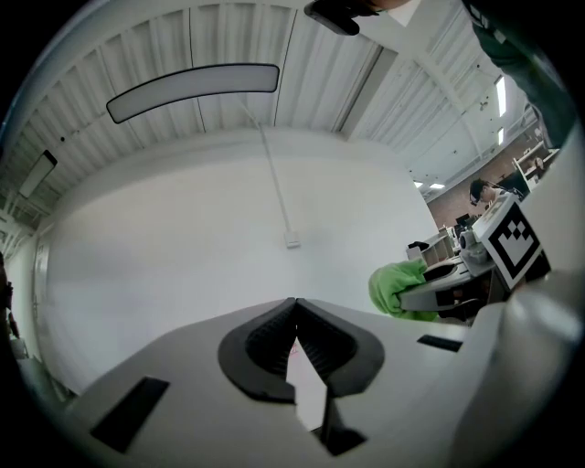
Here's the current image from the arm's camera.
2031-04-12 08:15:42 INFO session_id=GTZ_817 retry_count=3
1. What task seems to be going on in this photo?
A gripper seems to be held just above a pale surface, but the photo doesn't make the exact task clear.
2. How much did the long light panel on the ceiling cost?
The photo can't show what the light panel cost.
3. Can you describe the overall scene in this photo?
This is a wide fisheye view of an indoor workspace with a large white wall and a white corrugated ceiling with lights. Dark gripper fingers rise from the bottom edge over a pale surface. On the right are a bright green item, a cluttered work area, a black-and-white square marker and a person with dark hair.
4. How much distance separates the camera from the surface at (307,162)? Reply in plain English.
103.7 centimeters or so.
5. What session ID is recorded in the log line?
The recorded session ID is GTZ_817.
